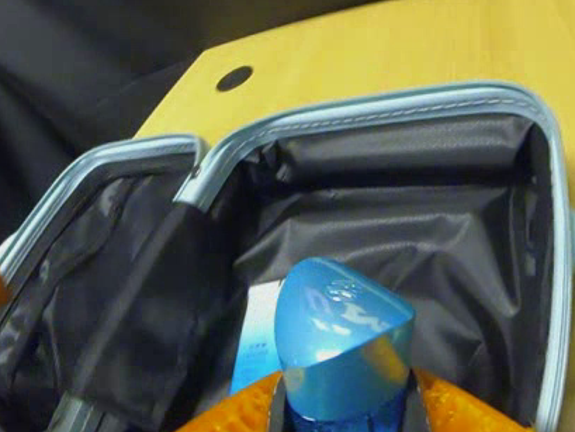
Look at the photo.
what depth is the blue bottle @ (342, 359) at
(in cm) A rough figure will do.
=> 10
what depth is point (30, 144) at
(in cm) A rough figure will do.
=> 62
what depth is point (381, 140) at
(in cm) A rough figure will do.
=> 29
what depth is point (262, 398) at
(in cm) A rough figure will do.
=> 13
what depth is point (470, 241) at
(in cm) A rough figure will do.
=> 25
